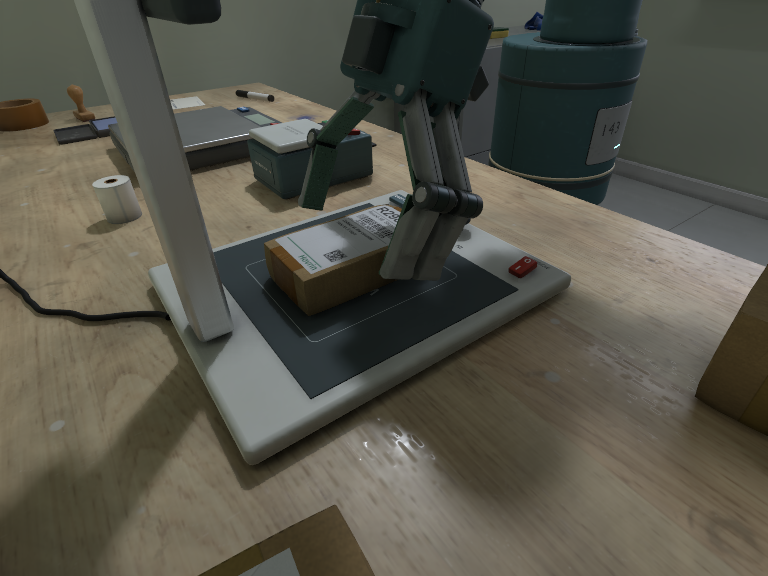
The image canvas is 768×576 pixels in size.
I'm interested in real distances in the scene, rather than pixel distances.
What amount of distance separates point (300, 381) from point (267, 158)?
0.412 m

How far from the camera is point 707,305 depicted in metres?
0.428

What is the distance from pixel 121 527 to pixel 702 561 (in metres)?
0.332

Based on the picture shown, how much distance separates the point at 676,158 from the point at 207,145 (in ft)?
8.748

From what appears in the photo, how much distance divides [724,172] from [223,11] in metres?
2.495

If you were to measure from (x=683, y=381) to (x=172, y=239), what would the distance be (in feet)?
1.310

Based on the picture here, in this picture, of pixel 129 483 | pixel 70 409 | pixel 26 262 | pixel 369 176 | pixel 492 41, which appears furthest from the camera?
pixel 492 41

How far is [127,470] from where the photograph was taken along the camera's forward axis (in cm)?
30.0

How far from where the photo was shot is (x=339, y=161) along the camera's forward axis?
2.209 ft

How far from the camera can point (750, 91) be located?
215.2cm

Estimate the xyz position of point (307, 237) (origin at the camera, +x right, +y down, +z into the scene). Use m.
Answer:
(-0.073, -0.048, 0.430)

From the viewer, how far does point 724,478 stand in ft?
0.932

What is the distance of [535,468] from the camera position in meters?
0.293

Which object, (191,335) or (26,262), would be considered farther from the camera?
(26,262)

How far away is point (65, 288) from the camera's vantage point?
0.481 m

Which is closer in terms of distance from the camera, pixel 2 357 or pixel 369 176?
pixel 2 357

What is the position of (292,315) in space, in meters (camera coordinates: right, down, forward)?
(-0.081, 0.024, 0.396)

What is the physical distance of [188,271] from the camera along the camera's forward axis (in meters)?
0.332

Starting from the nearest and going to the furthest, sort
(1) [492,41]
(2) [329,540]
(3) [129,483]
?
(2) [329,540] < (3) [129,483] < (1) [492,41]

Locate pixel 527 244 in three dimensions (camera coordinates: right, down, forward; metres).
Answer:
(0.171, -0.052, 0.533)

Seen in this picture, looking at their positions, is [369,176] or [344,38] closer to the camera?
[369,176]

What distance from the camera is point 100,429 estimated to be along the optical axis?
328 mm

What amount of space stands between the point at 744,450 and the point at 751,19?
2.643 metres
